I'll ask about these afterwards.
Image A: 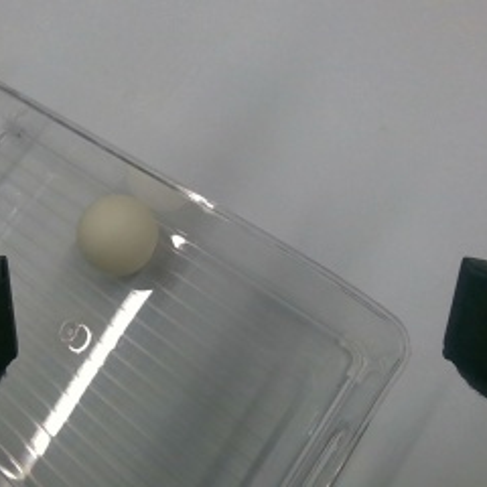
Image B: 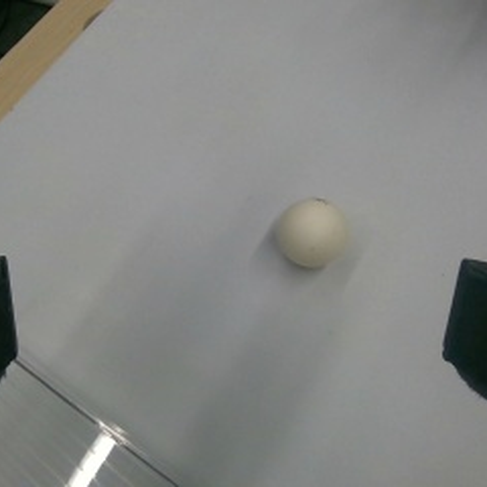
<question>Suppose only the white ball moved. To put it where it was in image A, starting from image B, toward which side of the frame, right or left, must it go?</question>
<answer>Left</answer>
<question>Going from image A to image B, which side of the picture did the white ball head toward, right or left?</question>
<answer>Right</answer>
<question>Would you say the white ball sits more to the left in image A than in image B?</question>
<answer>Yes</answer>
